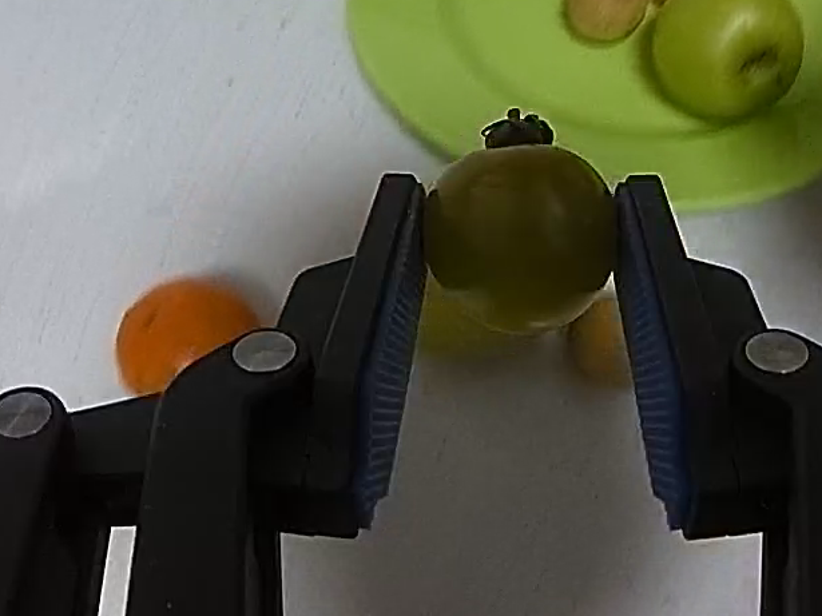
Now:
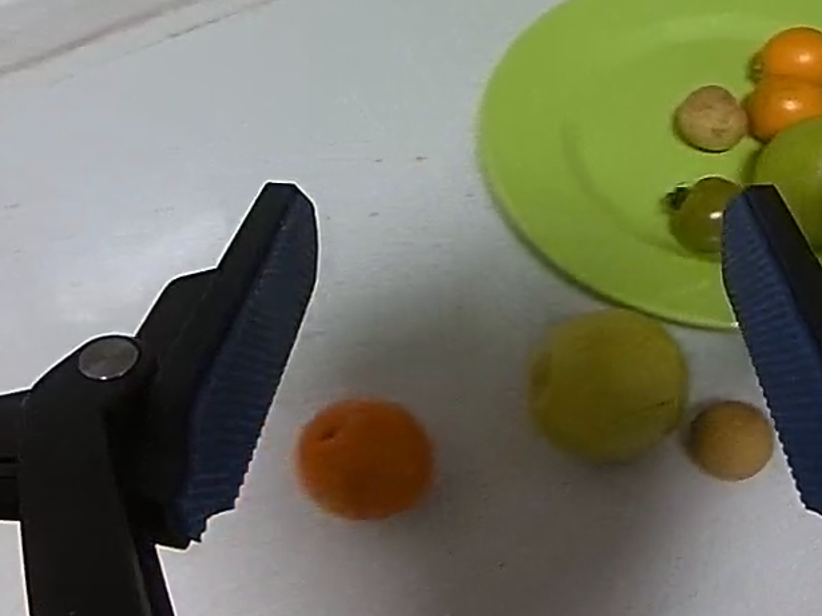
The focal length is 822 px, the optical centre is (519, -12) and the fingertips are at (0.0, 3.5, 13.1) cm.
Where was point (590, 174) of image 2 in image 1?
[468, 35]
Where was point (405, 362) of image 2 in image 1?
[248, 235]
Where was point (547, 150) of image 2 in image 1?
[422, 12]
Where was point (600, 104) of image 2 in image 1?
out of view
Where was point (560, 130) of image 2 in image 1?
out of view
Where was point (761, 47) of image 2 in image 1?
out of view
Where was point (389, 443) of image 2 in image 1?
[214, 328]
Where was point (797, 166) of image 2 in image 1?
[698, 22]
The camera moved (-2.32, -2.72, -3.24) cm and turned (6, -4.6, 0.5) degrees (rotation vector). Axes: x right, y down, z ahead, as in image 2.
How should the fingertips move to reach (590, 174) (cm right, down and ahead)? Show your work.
Match in image 1: (468, 35)
Lens distortion: small
Corrected for the turn = (468, 35) rotated by (-6, 4.6, -0.5) degrees = (535, 122)
Parallax in x = 535 − 590 = -55 px
Pixels from centre = 535 − 519 = 16 px
Depth = (focal length × move right − pixels from centre × move ahead) ÷ parallax = (822 × (-2.32) − 16 × (-3.24)) ÷ (-55) = (-1907.04 − (-51.84)) ÷ (-55) = -1855.2 ÷ (-55) = 33.7 cm
Right of the camera ≈ 3.0 cm
Down from the camera ≈ 7.8 cm
Offset = (right, down, depth) − fingertips = (3.0, 7.8, 33.7) − (0.0, 3.5, 13.1) = (3.0, 4.3, 20.6) cm
If I closed now, would that point be between the fingertips? no
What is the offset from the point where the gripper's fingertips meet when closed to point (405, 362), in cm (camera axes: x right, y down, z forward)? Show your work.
Match in image 1: (248, 235)
Lens distortion: too large to triangulate
Depth by eye ≈ 27.0 cm
Right of the camera ≈ -4.1 cm
Down from the camera ≈ 13.4 cm
Offset = (right, down, depth) − fingertips = (-4.1, 13.4, 27.0) − (0.0, 3.5, 13.1) = (-4.1, 9.9, 13.9) cm
If I closed now, would that point be between the fingertips? no
